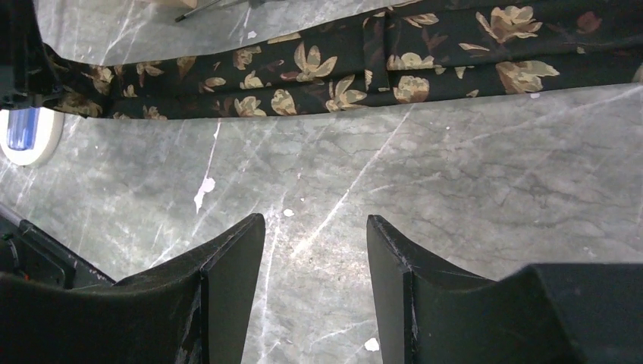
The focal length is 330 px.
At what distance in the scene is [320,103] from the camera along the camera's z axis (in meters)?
0.223

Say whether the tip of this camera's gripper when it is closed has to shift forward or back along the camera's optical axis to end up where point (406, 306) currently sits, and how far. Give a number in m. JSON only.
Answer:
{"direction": "back", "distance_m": 0.073}

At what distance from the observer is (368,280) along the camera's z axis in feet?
0.719

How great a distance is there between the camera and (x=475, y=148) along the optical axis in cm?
19.3

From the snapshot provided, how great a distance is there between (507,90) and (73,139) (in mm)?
409

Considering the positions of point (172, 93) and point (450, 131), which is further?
point (172, 93)

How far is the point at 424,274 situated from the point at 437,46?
0.156m

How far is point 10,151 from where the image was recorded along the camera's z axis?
14.74 inches

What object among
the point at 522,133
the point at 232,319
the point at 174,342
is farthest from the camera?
the point at 522,133

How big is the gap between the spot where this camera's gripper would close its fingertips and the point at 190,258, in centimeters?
6.6

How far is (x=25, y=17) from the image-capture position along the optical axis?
201mm

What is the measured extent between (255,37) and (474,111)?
0.171 metres

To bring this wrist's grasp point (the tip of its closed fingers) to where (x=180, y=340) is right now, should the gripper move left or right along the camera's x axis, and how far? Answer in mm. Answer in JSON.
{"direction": "left", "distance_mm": 24}

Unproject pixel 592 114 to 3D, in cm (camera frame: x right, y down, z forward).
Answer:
(13.9, -3.5, 17.1)

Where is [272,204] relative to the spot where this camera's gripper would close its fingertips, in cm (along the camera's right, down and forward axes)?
(-3.6, -0.1, 10.0)

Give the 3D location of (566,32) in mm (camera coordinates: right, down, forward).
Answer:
(125, -77, 169)

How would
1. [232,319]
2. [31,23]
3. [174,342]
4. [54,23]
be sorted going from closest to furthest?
[174,342]
[232,319]
[31,23]
[54,23]

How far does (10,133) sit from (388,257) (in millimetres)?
445

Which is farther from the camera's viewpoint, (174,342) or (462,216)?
(462,216)

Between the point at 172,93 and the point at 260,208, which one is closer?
the point at 260,208

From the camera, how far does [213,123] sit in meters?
0.272

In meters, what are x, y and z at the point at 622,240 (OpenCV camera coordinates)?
(0.151, 0.030, 0.166)

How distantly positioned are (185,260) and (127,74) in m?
0.273

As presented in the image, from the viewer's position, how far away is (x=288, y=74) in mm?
227

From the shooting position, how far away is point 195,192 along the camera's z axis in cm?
28.0

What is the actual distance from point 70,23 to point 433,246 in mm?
430

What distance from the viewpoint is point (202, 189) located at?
27.7cm
